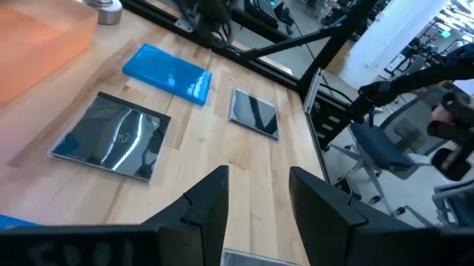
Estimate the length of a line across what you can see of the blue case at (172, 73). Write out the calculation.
True size ≈ 14.9 cm
Edges: (133, 57), (208, 89)
Size in the image = √((208 − 133)² + (89 − 57)²) = 82 px
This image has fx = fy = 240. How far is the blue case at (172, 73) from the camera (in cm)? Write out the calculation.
Depth = focal length × true size ÷ size in the image = 240 × 14.9 ÷ 82 = 43.6 cm
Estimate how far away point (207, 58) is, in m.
0.552
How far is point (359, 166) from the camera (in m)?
1.621
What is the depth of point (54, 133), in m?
0.289
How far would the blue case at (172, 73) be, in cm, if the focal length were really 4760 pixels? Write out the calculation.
Depth = focal length × true size ÷ size in the image = 4760 × 14.9 ÷ 82 = 864.9 cm
